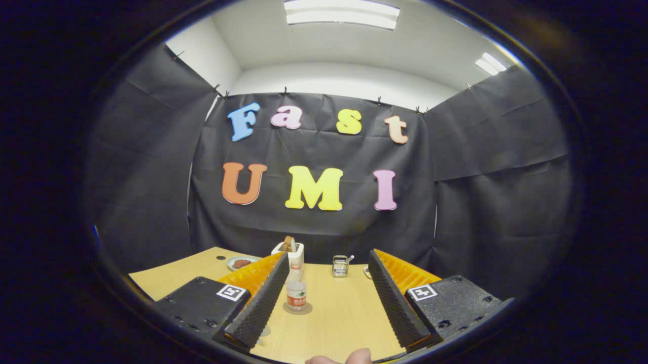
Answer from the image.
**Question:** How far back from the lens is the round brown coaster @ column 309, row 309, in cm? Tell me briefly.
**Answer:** The depth of the round brown coaster @ column 309, row 309 is 39.8 cm.

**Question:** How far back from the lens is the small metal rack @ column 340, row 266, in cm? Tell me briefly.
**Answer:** The depth of the small metal rack @ column 340, row 266 is 69.3 cm.

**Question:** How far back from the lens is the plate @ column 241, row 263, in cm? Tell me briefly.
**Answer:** The depth of the plate @ column 241, row 263 is 64.9 cm.

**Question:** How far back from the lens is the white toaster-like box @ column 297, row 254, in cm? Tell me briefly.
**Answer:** The depth of the white toaster-like box @ column 297, row 254 is 60.6 cm.

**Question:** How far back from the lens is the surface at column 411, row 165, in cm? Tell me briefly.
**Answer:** The depth of the surface at column 411, row 165 is 110.4 cm.

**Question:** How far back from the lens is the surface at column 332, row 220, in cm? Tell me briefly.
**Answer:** The depth of the surface at column 332, row 220 is 97.9 cm.

